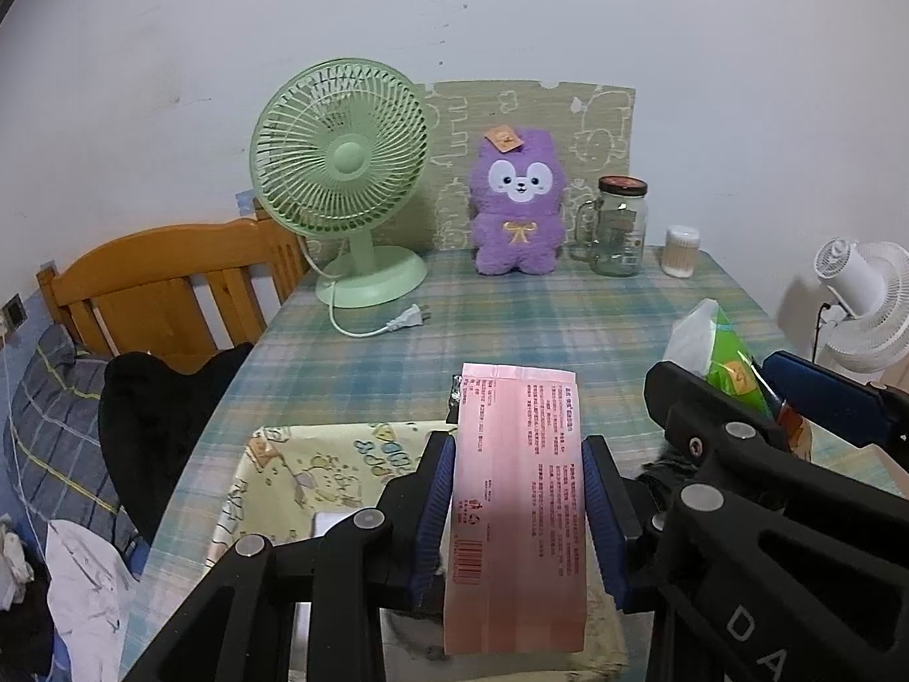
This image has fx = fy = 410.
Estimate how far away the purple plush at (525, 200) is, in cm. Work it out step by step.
Physical size ≈ 12.7 cm
Edge pixels: (472, 202), (560, 200)
Size in the image = sqrt((560 - 472)^2 + (202 - 200)^2) = 88 px
Distance from the camera = focal length * physical size / size in the image = 410 * 12.7 / 88 = 59.2 cm
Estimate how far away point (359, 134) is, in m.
0.373
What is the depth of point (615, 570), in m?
0.068
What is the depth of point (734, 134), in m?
0.575
